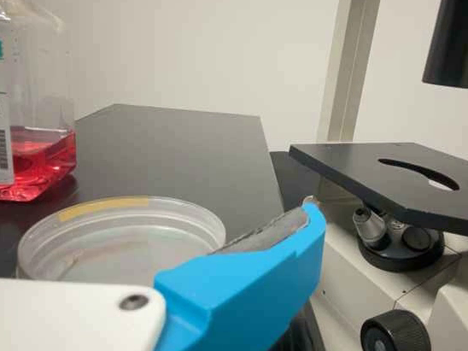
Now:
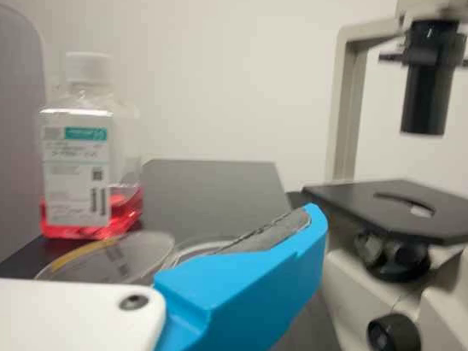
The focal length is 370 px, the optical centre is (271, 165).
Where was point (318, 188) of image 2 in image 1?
[310, 148]
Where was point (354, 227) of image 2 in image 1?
[350, 197]
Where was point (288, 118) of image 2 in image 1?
[277, 69]
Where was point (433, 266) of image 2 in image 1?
[447, 252]
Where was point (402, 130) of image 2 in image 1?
[426, 79]
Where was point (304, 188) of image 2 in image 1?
[291, 147]
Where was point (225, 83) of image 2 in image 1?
[208, 23]
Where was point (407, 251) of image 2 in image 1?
[418, 233]
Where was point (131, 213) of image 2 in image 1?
[54, 168]
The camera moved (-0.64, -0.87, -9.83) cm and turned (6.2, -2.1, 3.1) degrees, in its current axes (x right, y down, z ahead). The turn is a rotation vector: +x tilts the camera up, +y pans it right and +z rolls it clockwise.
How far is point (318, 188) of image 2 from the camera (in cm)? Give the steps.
Match in image 1: (310, 148)
Lens distortion: small
Without the rotation = (310, 148) rotated by (-6.2, 2.1, -3.1) degrees = (324, 186)
Shift in x = 324 - 318 = 6 px, too small to triangulate
Depth ≈ 46.8 cm
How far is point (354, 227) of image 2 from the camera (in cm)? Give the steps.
Match in image 1: (350, 197)
Lens distortion: small
Without the rotation = (350, 197) rotated by (-6.2, 2.1, -3.1) degrees = (368, 233)
Shift in x = 368 - 354 = 14 px
Pixels from centre = 368 - 271 = 97 px
Depth = (focal length × move right - pixels from centre × move ahead) / shift = (370 × (-0.64) - 97 × (-9.83)) / 14 = (-236.8 - (-953.51)) / 14 = 716.71 / 14 = 51.2 cm
